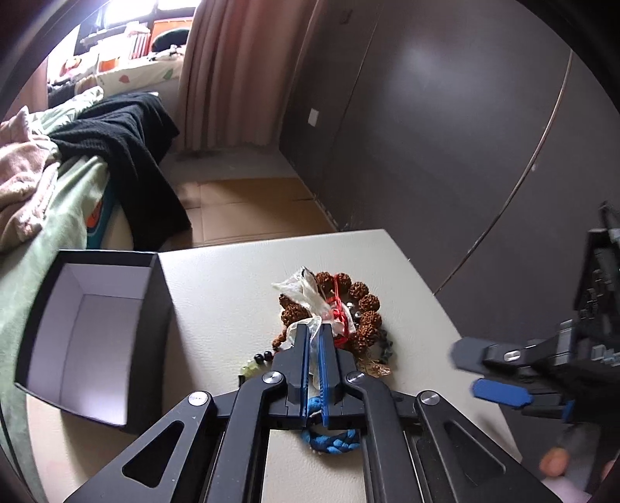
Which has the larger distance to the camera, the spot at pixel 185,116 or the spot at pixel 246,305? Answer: The spot at pixel 185,116 is the farther one.
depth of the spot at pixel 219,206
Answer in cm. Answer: That's 97.6 centimeters.
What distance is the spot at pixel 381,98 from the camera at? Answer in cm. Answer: Around 65.2 centimeters.
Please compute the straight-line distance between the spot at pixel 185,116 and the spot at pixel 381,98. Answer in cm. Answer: ~107.2 centimeters
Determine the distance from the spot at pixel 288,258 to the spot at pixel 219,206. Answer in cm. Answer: ~87.0 centimeters
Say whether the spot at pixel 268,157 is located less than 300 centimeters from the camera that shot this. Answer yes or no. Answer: yes
